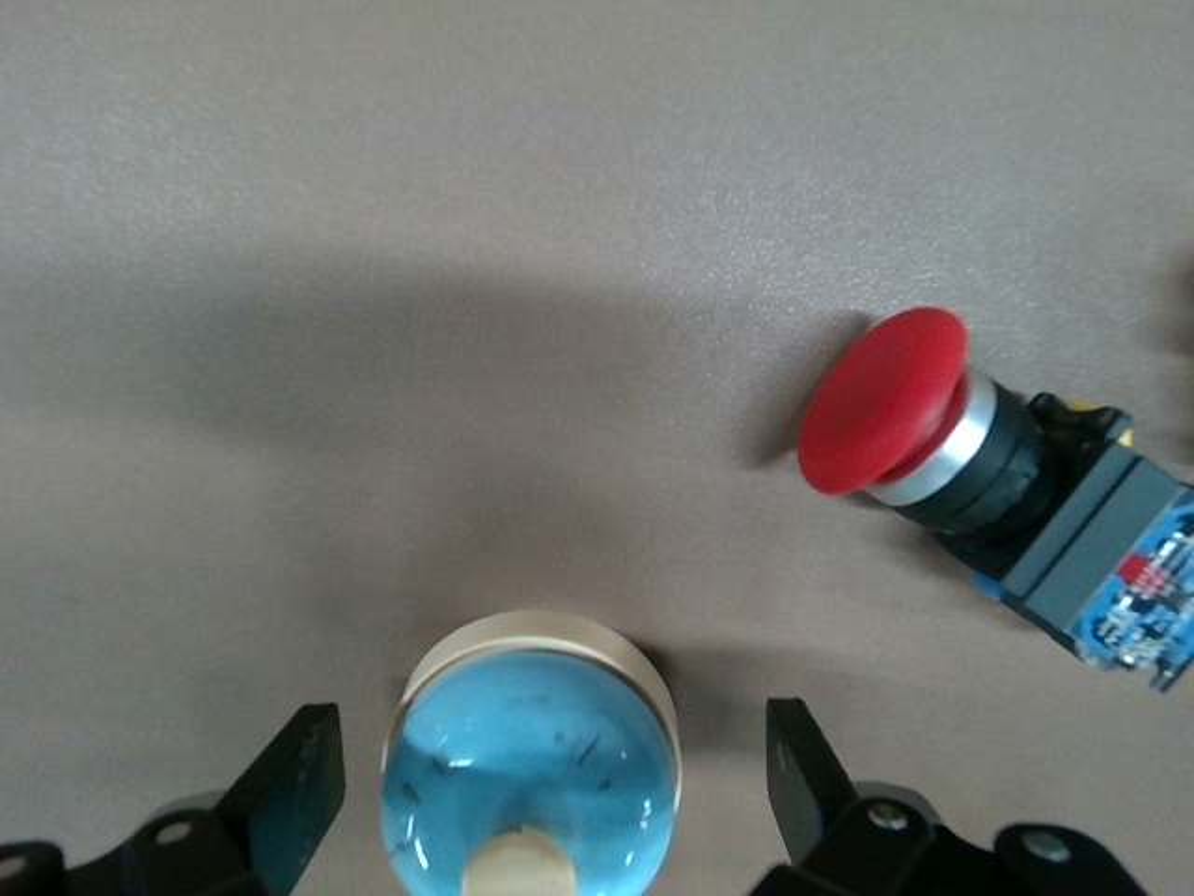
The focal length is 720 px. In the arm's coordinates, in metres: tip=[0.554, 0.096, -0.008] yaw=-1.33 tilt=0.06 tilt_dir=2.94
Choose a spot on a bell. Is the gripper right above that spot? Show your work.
Bell: at (532, 786)
Spot straight below the gripper: (553, 713)
Gap right in the image ≈ 0.000 m
Gap up in the image ≈ 0.007 m (measured parallel to the ground, though from here the point appears below the landing spot)
Image right, in the arm's axes = (cos(yaw), sin(yaw)) = (cos(-1.33), sin(-1.33)) = (0.238, -0.971)
Image up, in the arm's axes = (-sin(yaw), cos(yaw)) = (0.971, 0.238)
Move = gap right × image right + gap up × image up = 0.000 × (0.238, -0.971) + 0.007 × (0.971, 0.238) = (0.007, 0.002) m
Goal = tip + move = (0.554, 0.096) + (0.007, 0.002) = (0.561, 0.098) m
Distance to move = √(0.007² + 0.002²) = 0.007 m
Lined up (within 0.02 m)? 0.007 < 0.02, so yes
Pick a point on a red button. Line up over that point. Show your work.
Red button: at (887, 402)
Spot straight below the gripper: (553, 713)
Gap right in the image ≈ 0.060 m
Gap up in the image ≈ 0.074 m
Image right, in the arm's axes = (cos(yaw), sin(yaw)) = (cos(-1.33), sin(-1.33)) = (0.238, -0.971)
Image up, in the arm's axes = (-sin(yaw), cos(yaw)) = (0.971, 0.238)
Move = gap right × image right + gap up × image up = 0.060 × (0.238, -0.971) + 0.074 × (0.971, 0.238) = (0.086, -0.041) m
Goal = tip + move = (0.554, 0.096) + (0.086, -0.041) = (0.640, 0.055) m
Distance to move = √(0.086² + (-0.041)²) = 0.095 m
Already lined up (within 0.02 m)? 0.095 ≥ 0.02, so no
